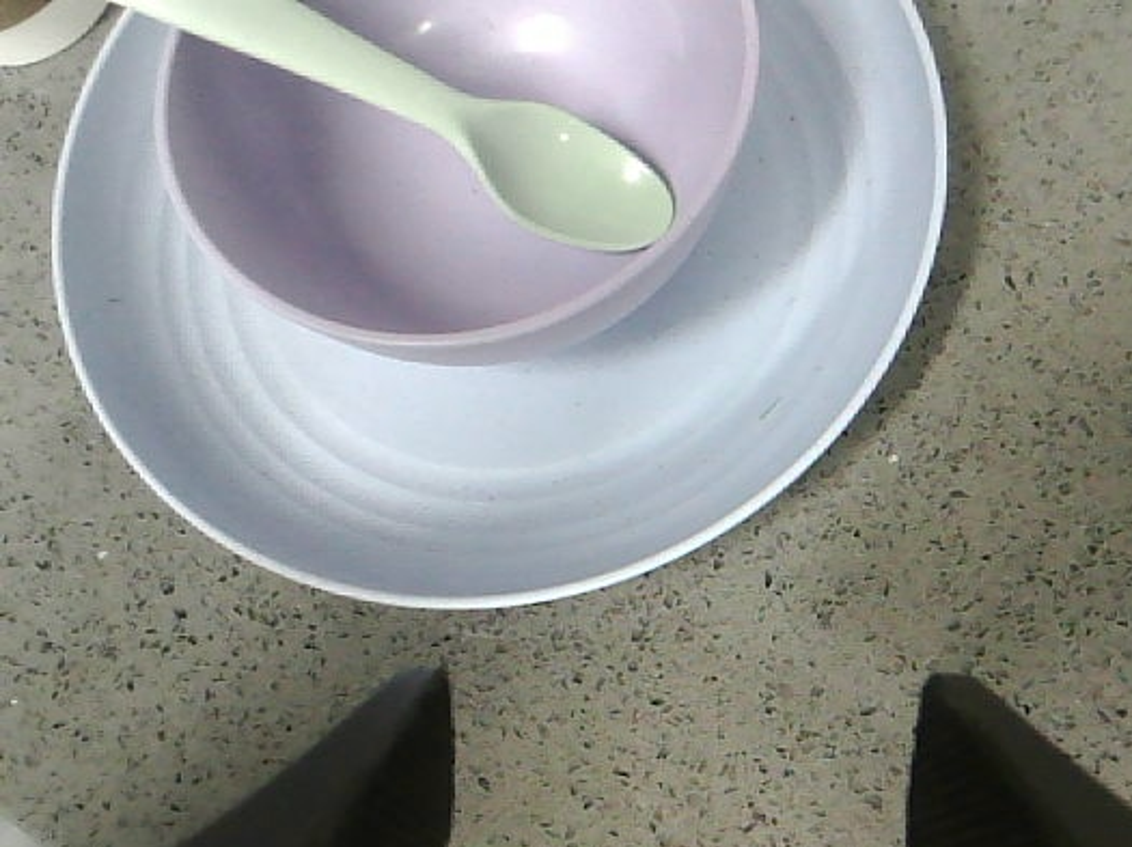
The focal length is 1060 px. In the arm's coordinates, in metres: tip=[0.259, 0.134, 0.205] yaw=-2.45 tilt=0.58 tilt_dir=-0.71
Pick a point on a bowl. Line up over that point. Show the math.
Bowl: at (328, 203)
Spot straight below the gripper: (737, 720)
Offset right in the picture ≈ -0.103 m
Offset up in the picture ≈ 0.125 m
Picture right, in the arm's axes = (cos(yaw), sin(yaw)) = (cos(-2.45), sin(-2.45)) = (-0.770, -0.638)
Picture up, in the arm's axes = (-sin(yaw), cos(yaw)) = (0.638, -0.770)
Move = offset right × picture right + offset up × picture up = -0.103 × (-0.770, -0.638) + 0.125 × (0.638, -0.770) = (0.159, -0.031) m
New position = tip + move = (0.259, 0.134) + (0.159, -0.031) = (0.418, 0.103) m
Length of the move = √(0.159² + (-0.031)²) = 0.162 m
Lined up to begin with (within 0.02 m)? 0.162 ≥ 0.02, so no
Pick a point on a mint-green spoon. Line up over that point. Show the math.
Mint-green spoon: at (557, 173)
Spot straight below the gripper: (737, 720)
Offset right in the picture ≈ -0.046 m
Offset up in the picture ≈ 0.134 m
Picture right, in the arm's axes = (cos(yaw), sin(yaw)) = (cos(-2.45), sin(-2.45)) = (-0.770, -0.638)
Picture up, in the arm's axes = (-sin(yaw), cos(yaw)) = (0.638, -0.770)
Move = offset right × picture right + offset up × picture up = -0.046 × (-0.770, -0.638) + 0.134 × (0.638, -0.770) = (0.121, -0.074) m
New position = tip + move = (0.259, 0.134) + (0.121, -0.074) = (0.380, 0.060) m
Length of the move = √(0.121² + (-0.074)²) = 0.142 m
Lined up to begin with (within 0.02 m)? 0.142 ≥ 0.02, so no
